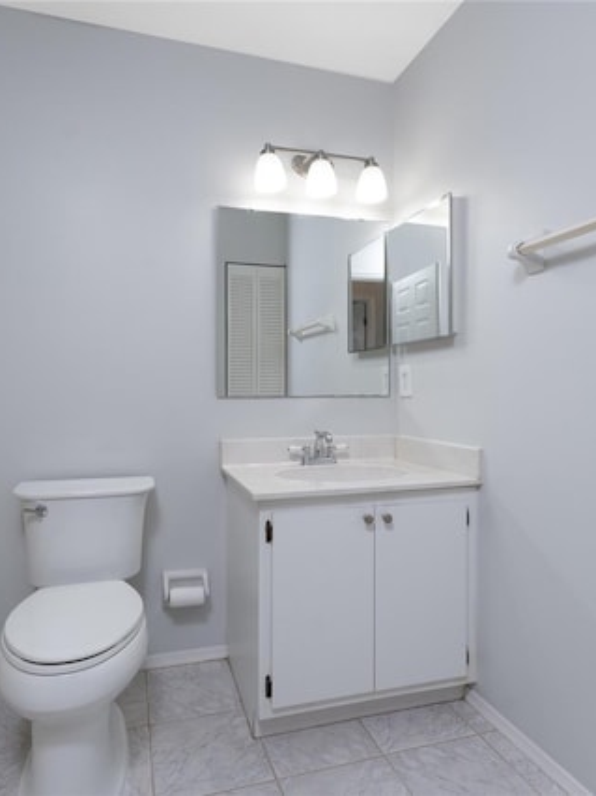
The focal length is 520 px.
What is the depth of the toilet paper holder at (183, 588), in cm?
196.8
